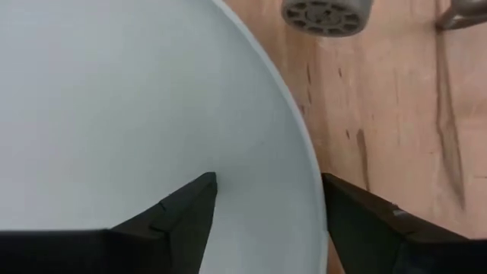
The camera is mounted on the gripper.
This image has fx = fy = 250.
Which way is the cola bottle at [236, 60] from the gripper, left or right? no cola bottle in this image
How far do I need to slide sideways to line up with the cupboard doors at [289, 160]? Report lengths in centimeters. can't see any cupboard doors
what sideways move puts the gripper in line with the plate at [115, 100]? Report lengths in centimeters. left by 6.9 centimeters
